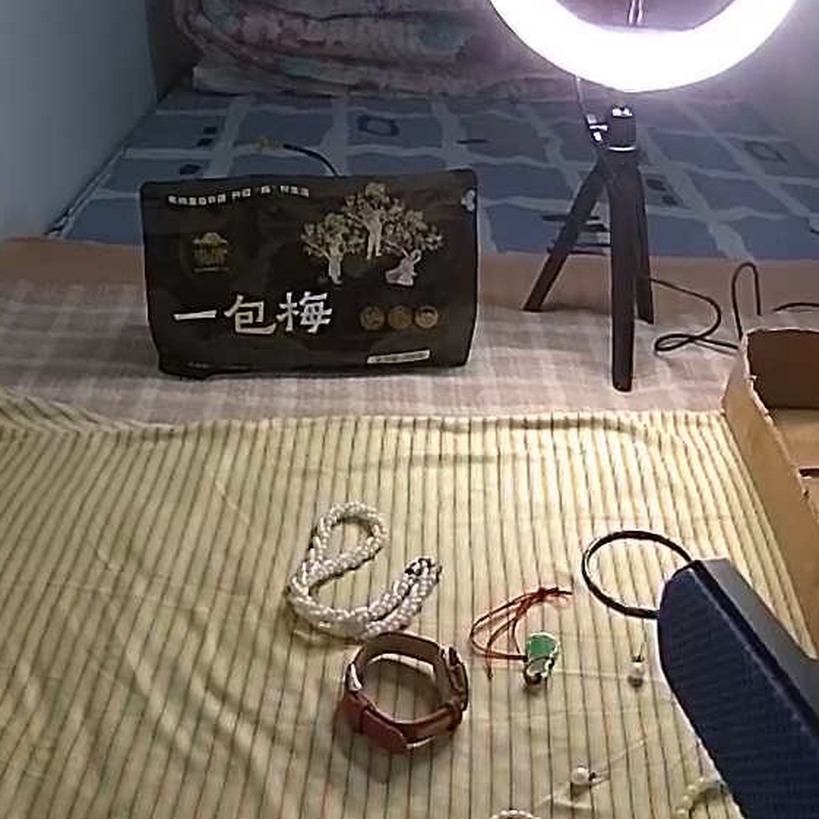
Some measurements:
Q: Estimate the distance between the camera and the brown strap watch located at (402, 689).
Options: 64.6 centimetres | 26.1 centimetres | 101.6 centimetres | 41.0 centimetres
A: 41.0 centimetres
Q: The black snack bag located at (312, 280) length?
Options: 23.7 centimetres | 6.4 centimetres | 12.3 centimetres | 3.3 centimetres
A: 23.7 centimetres
Q: Which is nearest the camera out of the yellow striped cloth located at (56, 696) and the small tripod located at (625, 220)?
Options: the small tripod | the yellow striped cloth
A: the yellow striped cloth
Q: Taking depth into account, what's the distance between the black snack bag located at (312, 280) and the brown strap watch located at (402, 689)?
Options: 44.1 centimetres | 30.9 centimetres
A: 30.9 centimetres
Q: Measure the width of the black snack bag located at (312, 280) from the image.
Options: 25.5 centimetres | 14.3 centimetres
A: 14.3 centimetres
Q: Next, the distance between the small tripod located at (625, 220) and the yellow striped cloth located at (56, 696).
Options: 88.3 centimetres | 50.2 centimetres
A: 50.2 centimetres
